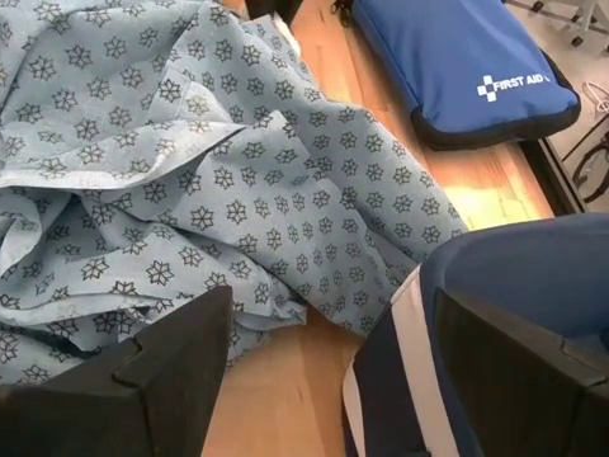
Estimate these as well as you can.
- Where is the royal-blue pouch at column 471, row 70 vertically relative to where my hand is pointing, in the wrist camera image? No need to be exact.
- 6 cm up.
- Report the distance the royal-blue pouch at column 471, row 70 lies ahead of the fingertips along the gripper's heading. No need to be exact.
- 29 cm.
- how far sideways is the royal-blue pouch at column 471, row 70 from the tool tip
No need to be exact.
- 14 cm to the right.
